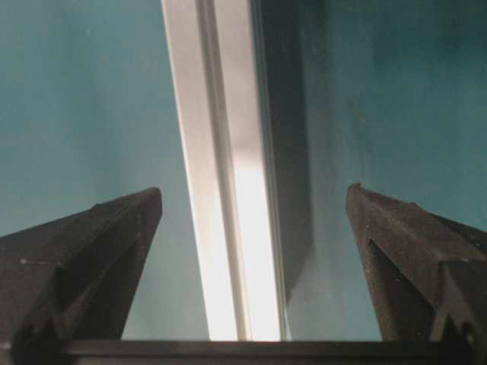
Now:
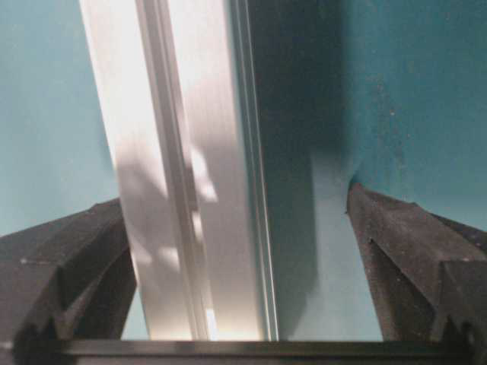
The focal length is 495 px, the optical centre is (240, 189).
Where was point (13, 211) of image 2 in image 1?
[90, 188]
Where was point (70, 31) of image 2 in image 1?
[139, 62]
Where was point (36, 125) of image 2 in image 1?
[111, 126]
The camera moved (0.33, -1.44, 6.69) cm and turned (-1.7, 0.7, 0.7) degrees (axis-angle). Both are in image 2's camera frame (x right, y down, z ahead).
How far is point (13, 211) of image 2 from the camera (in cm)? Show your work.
In image 1: (90, 188)
Lens distortion: small
With the camera's turn undone = (90, 188) rotated by (1.7, -0.7, -0.7) degrees = (83, 175)
Parallax in x = 83 - 13 = 70 px
Pixels from centre = 83 - 240 = -157 px
Depth = (focal length · move right - pixels from centre · move ahead) / parallax = (495 · 0.33 - (-157) · 6.69) / 70 = (163.35 - (-1050.33)) / 70 = 1213.68 / 70 = 17.3 cm
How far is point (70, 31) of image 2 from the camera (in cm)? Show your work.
In image 1: (139, 62)
Lens distortion: small
With the camera's turn undone = (139, 62) rotated by (1.7, -0.7, -0.7) degrees = (130, 47)
Parallax in x = 130 - 70 = 60 px
Pixels from centre = 130 - 240 = -110 px
Depth = (focal length · move right - pixels from centre · move ahead) / parallax = (495 · 0.33 - (-110) · 6.69) / 60 = (163.35 - (-735.9)) / 60 = 899.25 / 60 = 15.0 cm
